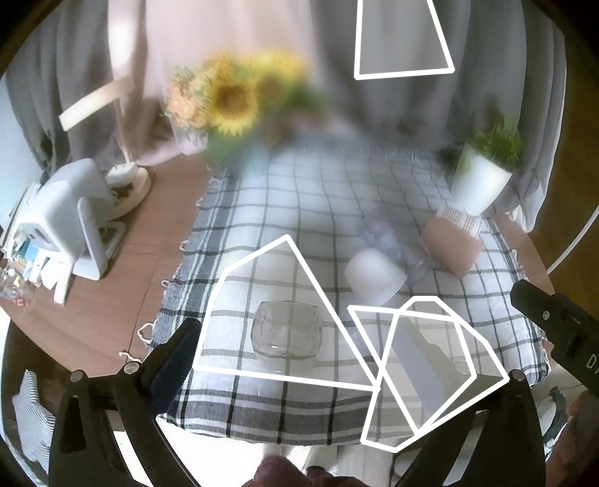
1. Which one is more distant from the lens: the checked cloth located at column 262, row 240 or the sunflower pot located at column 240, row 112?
the checked cloth
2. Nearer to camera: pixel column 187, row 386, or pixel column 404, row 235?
pixel column 187, row 386
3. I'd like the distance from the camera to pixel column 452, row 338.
about 269 millimetres
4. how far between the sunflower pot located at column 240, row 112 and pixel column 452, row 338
about 464 millimetres
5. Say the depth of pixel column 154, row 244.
about 364 millimetres
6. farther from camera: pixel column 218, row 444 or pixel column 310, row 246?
pixel column 310, row 246
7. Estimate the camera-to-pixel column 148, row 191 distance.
about 462 millimetres
